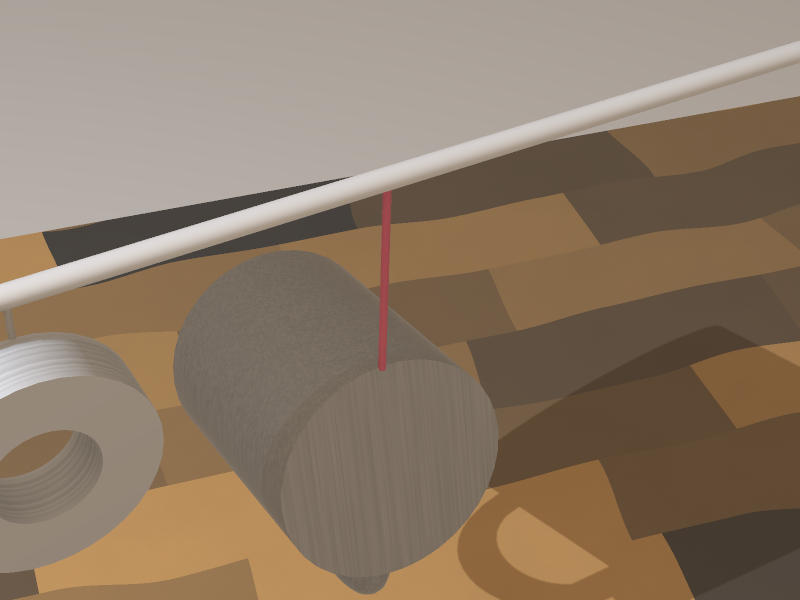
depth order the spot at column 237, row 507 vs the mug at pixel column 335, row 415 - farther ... The spot at column 237, row 507
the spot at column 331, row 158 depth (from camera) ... 2253 mm
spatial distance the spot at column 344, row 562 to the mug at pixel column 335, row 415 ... 55 mm
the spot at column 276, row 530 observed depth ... 671 mm
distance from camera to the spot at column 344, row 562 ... 524 mm
